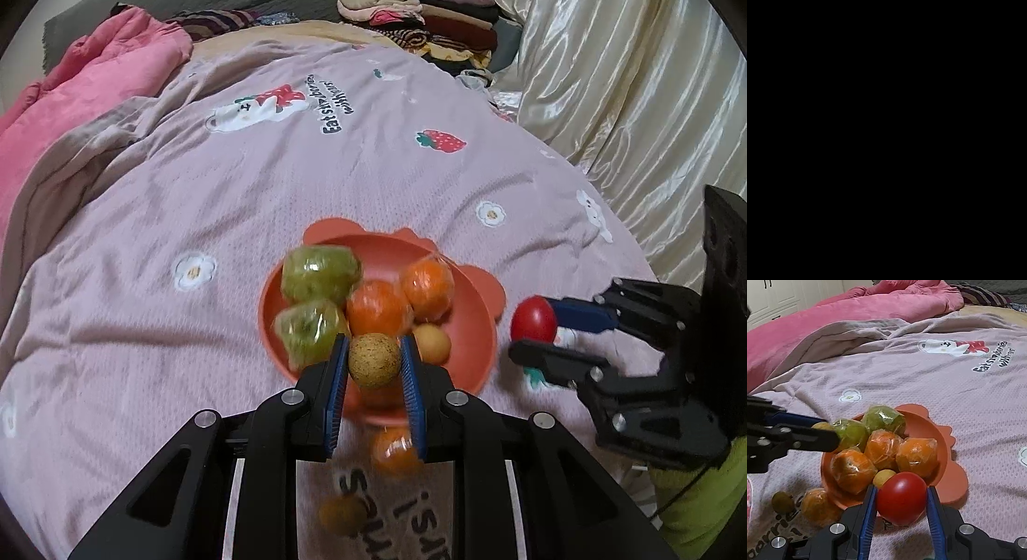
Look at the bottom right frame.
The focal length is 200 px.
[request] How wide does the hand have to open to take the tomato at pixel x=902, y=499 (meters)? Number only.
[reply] 0.029
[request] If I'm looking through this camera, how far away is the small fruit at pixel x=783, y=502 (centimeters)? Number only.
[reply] 17.6
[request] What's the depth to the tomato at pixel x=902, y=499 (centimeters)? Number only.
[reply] 10.4
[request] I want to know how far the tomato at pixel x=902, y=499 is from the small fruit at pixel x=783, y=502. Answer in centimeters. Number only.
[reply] 14.8
